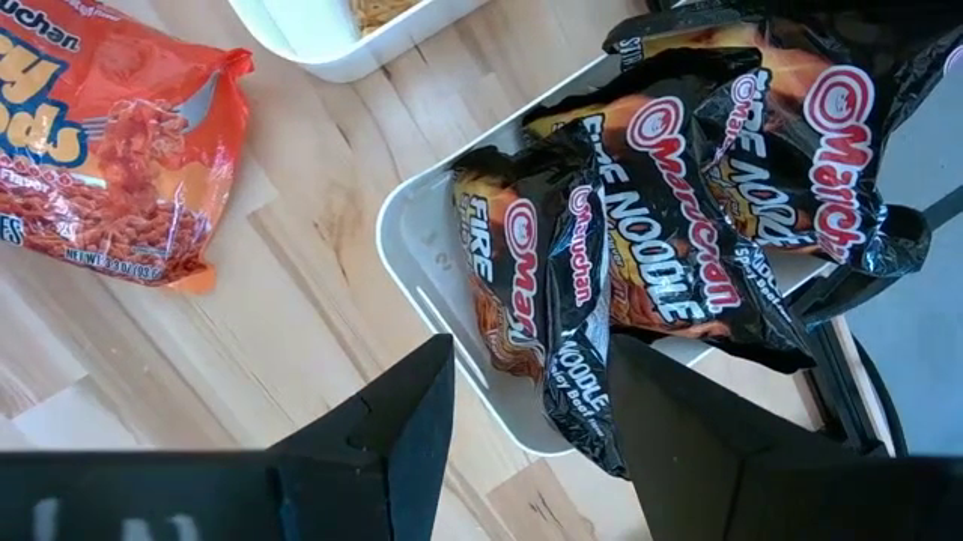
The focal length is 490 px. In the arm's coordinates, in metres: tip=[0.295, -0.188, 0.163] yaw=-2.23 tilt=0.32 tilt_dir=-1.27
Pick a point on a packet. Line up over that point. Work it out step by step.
Packet: pixel (118, 149)
Spot straight below the gripper: (452, 275)
Gap right in the picture ≈ -0.141 m
Gap up in the picture ≈ 0.059 m
Picture right, in the arm's axes = (cos(yaw), sin(yaw)) = (cos(-2.23), sin(-2.23)) = (-0.612, -0.790)
Picture up, in the arm's axes = (-sin(yaw), cos(yaw)) = (0.790, -0.612)
Move = gap right * picture right + gap up * picture up = -0.141 * (-0.612, -0.790) + 0.059 * (0.790, -0.612) = (0.133, 0.075) m
Target = tip + move = (0.295, -0.188) + (0.133, 0.075) = (0.428, -0.113) m
Distance to move = sqrt(0.133^2 + 0.075^2) = 0.153 m
Lined up already (within 0.02 m)? 0.153 >= 0.02, so no
